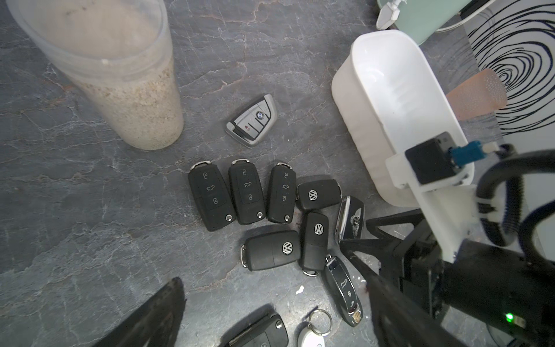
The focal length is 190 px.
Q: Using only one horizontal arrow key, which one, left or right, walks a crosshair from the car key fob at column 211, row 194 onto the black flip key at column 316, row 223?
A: right
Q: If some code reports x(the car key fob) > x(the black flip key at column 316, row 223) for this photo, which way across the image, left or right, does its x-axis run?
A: left
